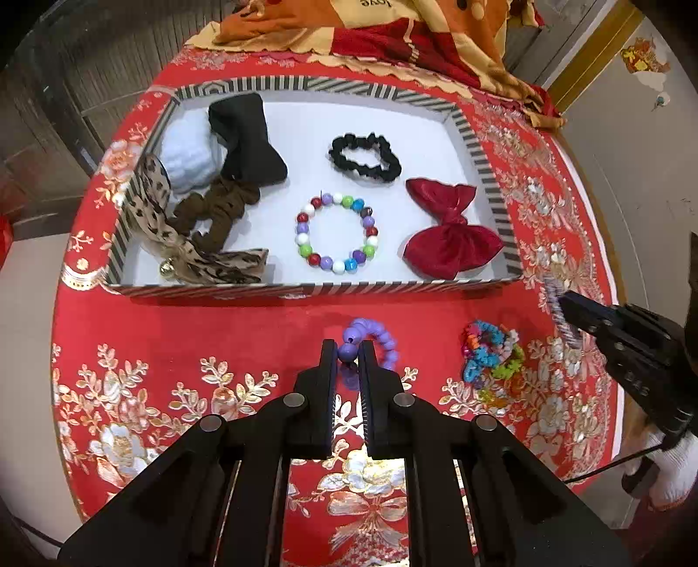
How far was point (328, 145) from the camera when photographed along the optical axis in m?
0.238

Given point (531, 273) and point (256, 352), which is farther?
point (531, 273)

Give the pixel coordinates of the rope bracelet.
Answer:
[560,318]

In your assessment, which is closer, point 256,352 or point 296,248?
point 256,352

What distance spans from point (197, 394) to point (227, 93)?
0.971ft

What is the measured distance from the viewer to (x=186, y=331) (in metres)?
0.171

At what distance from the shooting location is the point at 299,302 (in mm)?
194

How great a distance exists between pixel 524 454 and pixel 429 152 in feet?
0.958

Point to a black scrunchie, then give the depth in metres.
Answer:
(364, 157), 0.242 metres

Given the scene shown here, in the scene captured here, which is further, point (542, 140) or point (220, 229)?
point (542, 140)

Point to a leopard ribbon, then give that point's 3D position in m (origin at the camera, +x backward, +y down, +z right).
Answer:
(174, 235), at (-0.165, -0.036, -0.124)

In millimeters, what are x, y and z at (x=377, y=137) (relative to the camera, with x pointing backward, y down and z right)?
(-238, -147, 31)

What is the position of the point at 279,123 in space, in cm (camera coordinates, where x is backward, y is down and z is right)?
(-23.7, -16.8, -6.9)

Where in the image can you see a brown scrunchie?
(217, 209)

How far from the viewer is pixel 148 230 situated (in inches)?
6.23

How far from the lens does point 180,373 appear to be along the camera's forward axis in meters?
0.162

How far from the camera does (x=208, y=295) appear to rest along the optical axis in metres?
0.169

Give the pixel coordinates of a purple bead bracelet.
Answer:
(383, 339)

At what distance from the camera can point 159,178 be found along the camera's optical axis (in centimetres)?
14.9

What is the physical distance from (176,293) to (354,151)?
0.204 metres

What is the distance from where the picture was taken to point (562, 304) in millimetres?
158

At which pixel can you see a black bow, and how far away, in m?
(244, 139), 0.179 m

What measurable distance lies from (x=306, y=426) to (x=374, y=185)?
0.704 ft
